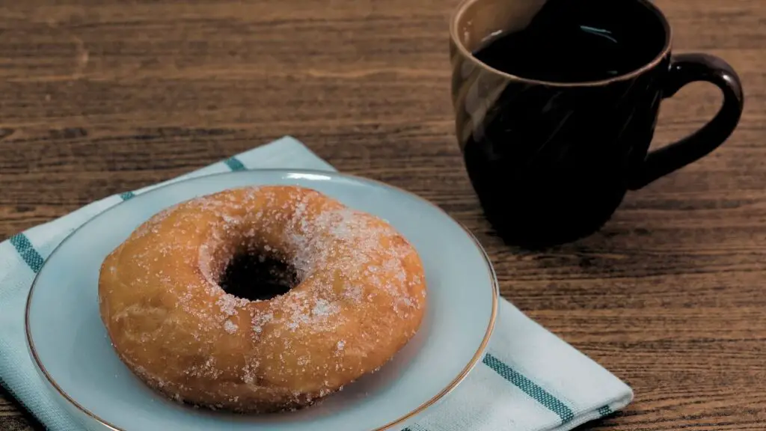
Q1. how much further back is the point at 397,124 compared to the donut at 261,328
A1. about 18.2 cm

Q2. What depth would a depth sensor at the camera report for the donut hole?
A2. about 43.6 cm

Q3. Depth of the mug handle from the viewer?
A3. about 46.7 cm

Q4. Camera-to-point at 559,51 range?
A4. about 48.3 cm

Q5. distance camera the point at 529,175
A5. about 46.4 cm

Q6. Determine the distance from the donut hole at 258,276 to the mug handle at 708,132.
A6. about 17.1 cm

